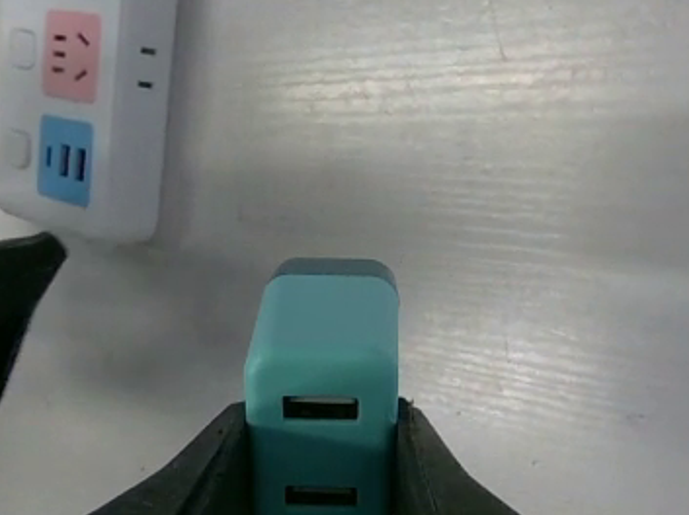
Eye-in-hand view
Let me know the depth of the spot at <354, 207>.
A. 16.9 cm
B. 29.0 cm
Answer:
B
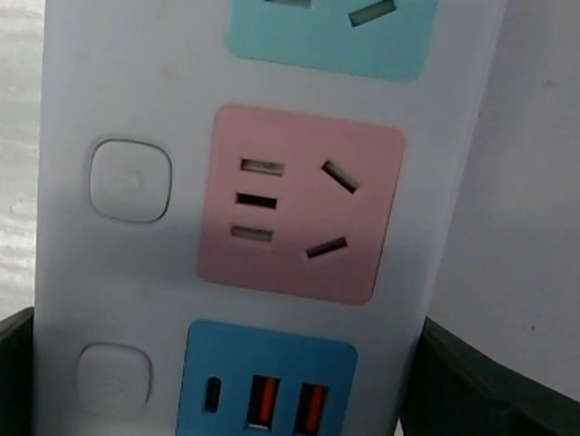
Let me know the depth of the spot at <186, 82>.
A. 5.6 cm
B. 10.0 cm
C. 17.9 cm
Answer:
B
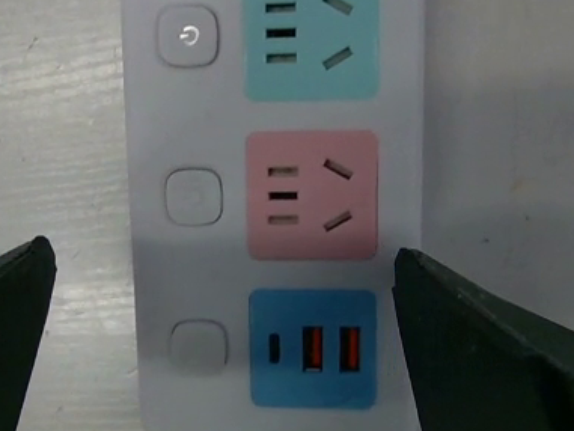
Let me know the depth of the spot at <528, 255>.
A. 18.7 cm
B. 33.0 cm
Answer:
A
